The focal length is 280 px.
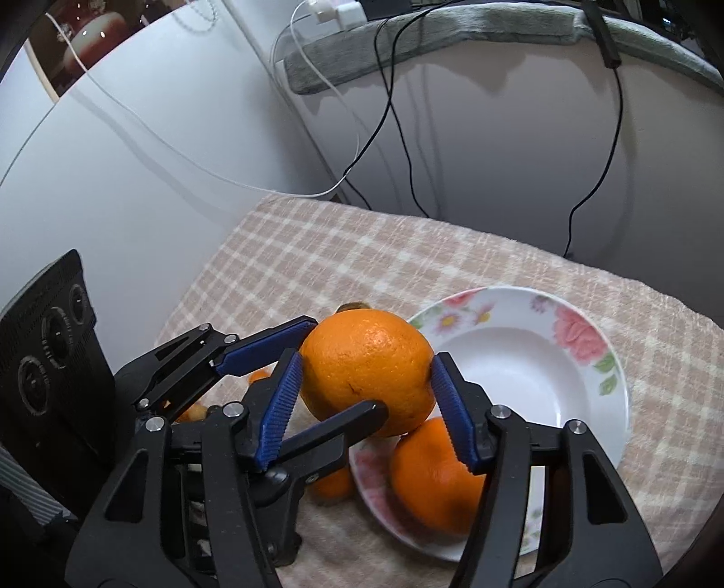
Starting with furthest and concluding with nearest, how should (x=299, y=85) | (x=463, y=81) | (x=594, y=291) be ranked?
(x=299, y=85)
(x=463, y=81)
(x=594, y=291)

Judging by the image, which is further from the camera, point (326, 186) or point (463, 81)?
point (326, 186)

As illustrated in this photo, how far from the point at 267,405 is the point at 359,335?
0.159 ft

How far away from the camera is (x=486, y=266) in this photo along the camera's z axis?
22.5 cm

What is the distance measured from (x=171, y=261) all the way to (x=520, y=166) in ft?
1.719

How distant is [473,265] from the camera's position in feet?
0.755

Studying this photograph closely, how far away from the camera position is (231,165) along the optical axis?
1.296ft

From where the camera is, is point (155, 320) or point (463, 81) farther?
point (155, 320)

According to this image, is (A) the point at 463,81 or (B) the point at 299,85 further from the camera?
(B) the point at 299,85

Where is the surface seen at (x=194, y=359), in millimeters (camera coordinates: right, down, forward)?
(-89, 39, 123)

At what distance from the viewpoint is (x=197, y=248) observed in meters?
0.397

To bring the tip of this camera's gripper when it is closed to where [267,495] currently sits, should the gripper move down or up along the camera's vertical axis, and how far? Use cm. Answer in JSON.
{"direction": "down", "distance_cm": 2.9}

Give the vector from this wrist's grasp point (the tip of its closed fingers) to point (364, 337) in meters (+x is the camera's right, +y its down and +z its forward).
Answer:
(-0.001, -0.015, -0.015)

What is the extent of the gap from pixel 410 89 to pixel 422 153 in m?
0.109

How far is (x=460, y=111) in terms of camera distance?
28.1 cm

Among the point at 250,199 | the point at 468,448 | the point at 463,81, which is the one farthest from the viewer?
the point at 250,199

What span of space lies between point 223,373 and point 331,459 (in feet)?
0.262

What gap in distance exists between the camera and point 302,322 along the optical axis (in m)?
0.145

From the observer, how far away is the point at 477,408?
0.078m

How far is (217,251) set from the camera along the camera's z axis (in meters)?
0.409

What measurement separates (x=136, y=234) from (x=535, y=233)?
60.2 centimetres

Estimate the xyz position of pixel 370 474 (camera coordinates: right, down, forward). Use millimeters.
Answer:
(4, 116, 142)

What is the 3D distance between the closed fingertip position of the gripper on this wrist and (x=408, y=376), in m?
0.026

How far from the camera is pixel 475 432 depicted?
68 mm

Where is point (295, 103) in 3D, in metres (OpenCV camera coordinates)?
(-0.126, -0.331, 0.420)

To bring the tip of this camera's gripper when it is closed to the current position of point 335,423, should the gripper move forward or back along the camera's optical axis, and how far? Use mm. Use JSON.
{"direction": "back", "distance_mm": 40}

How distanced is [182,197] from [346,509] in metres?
0.446
